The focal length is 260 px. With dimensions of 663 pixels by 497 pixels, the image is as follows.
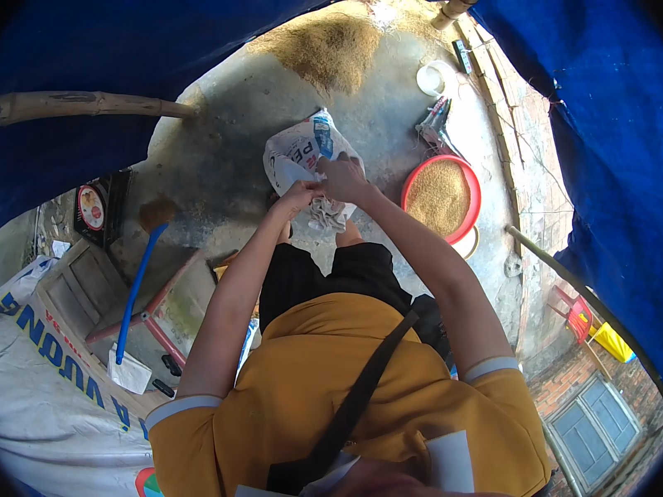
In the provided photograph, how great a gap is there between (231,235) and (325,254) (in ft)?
1.591

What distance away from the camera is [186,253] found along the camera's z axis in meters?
1.204

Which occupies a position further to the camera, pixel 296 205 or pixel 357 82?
pixel 357 82

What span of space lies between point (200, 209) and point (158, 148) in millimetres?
406

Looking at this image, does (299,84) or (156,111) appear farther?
(299,84)

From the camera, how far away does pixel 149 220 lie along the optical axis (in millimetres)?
1047

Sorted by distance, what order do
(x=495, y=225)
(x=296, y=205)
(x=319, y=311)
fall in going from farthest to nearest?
(x=495, y=225) → (x=296, y=205) → (x=319, y=311)

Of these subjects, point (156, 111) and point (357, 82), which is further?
point (357, 82)

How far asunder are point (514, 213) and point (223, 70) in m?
1.801

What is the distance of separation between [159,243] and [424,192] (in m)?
1.382

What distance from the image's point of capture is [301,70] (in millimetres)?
910

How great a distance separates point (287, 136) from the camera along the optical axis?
0.755 metres

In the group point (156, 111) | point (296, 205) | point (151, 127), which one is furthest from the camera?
point (151, 127)

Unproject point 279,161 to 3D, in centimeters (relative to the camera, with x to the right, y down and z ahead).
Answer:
(-14.0, -23.7, 65.7)

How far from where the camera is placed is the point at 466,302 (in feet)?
0.867

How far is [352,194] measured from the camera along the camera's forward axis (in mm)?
412

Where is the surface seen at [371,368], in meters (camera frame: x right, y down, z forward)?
(0.043, 0.126, 0.246)

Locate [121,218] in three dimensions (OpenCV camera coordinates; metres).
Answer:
(-1.178, -0.167, 1.066)

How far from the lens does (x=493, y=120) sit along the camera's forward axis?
1083 millimetres

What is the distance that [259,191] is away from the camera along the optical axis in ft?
3.777

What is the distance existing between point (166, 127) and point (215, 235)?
62.3 centimetres

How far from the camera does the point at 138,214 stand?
1.092m

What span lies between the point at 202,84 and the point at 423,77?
3.380ft
